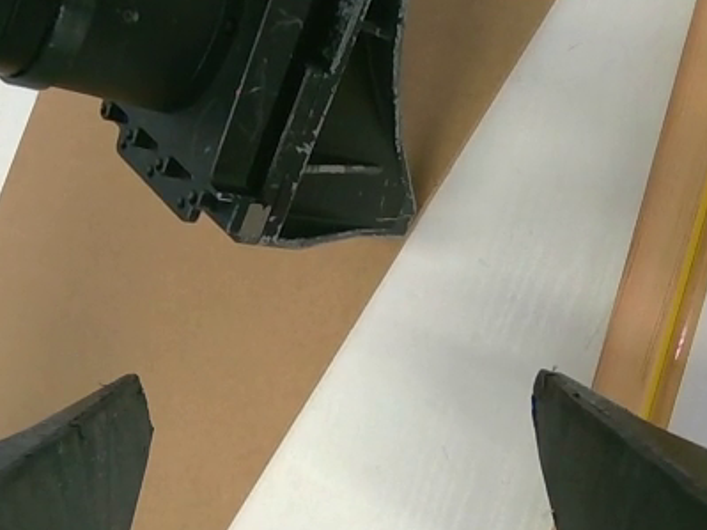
**Question:** closer one? the spot at pixel [124, 410] / the spot at pixel [642, 456]
**Answer:** the spot at pixel [642, 456]

**Question:** How distant is the spot at pixel [124, 410] from the spot at pixel [592, 475]? (Unit: cm)
**Answer:** 8.5 centimetres

**Question:** Find the depth of the spot at pixel [436, 116]. (Unit: cm)
**Answer:** 26.7 centimetres

**Question:** How much depth separates the spot at pixel [582, 332] from the spot at pixel [403, 238]? (Unit: cm)
**Answer:** 4.6 centimetres

**Question:** At what distance from the camera does the spot at pixel [592, 475] appear? (Unit: cm)
**Answer:** 11.1 centimetres

